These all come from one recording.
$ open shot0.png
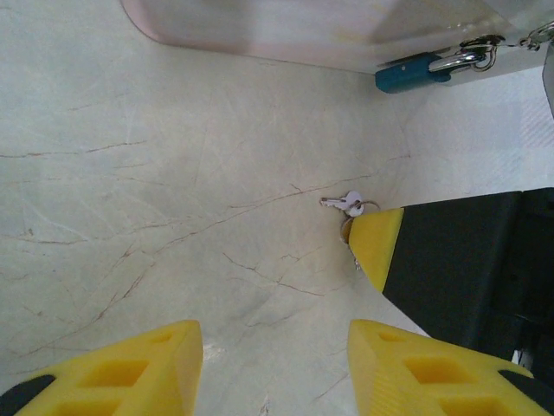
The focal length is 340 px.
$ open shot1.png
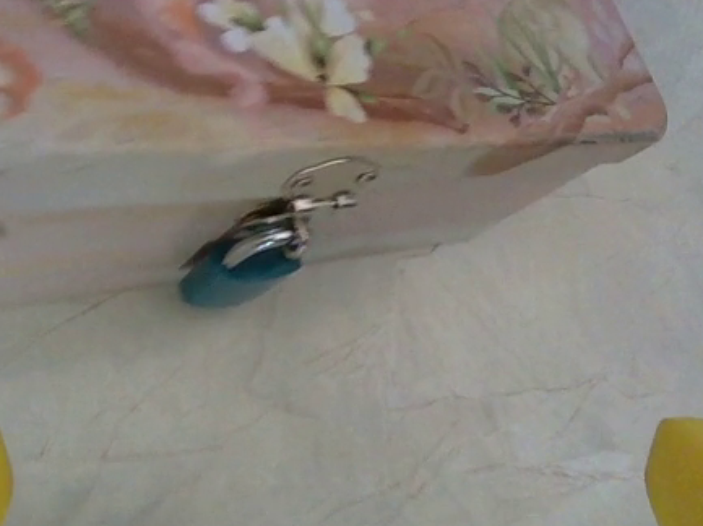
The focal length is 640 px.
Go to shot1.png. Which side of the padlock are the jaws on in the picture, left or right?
right

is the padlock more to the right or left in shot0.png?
right

